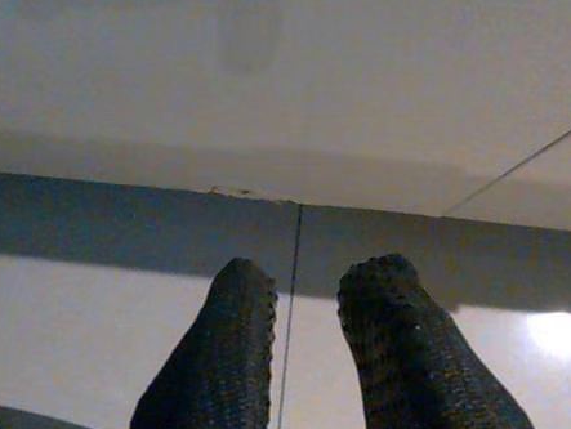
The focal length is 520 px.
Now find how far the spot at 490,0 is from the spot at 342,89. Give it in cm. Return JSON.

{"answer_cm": 11.5}

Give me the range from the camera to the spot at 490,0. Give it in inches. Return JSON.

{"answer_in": 9.7}

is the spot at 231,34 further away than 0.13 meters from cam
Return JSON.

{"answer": true}

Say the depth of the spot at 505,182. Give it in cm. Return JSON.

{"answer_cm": 50.5}

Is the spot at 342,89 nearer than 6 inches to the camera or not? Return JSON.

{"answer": false}

